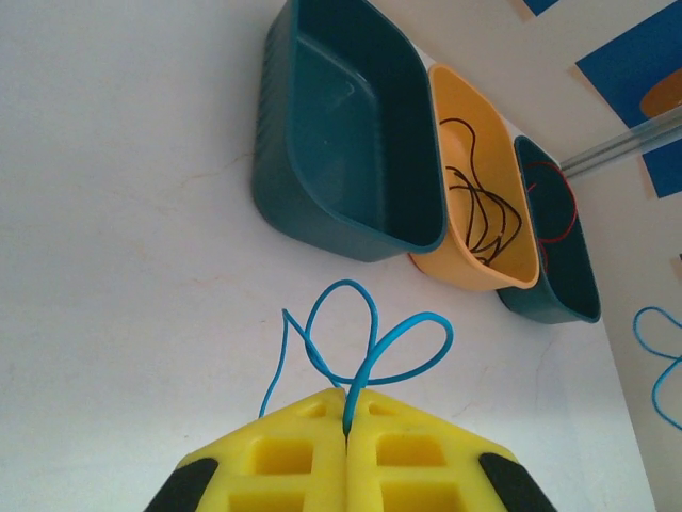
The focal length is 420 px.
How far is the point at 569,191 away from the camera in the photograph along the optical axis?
61.2 centimetres

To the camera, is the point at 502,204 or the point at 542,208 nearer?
the point at 502,204

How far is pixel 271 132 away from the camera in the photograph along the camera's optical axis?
0.29m

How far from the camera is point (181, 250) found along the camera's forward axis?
0.851 ft

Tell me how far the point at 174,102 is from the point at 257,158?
67 millimetres

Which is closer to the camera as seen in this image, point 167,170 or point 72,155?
point 72,155

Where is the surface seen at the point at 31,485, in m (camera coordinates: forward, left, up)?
(0.180, 0.134, -0.100)

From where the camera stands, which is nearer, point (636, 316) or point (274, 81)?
point (274, 81)

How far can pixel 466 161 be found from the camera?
0.55 m

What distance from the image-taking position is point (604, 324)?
78.2 cm

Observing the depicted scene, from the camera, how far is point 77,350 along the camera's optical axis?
207 mm

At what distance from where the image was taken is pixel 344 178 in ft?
1.25

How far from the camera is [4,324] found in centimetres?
19.1

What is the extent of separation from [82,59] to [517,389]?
495 mm

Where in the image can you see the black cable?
(474, 196)

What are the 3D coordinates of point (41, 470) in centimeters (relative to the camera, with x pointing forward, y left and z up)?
(18.3, 13.3, -9.5)

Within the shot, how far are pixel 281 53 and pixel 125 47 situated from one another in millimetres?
105

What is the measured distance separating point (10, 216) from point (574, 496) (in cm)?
59.0
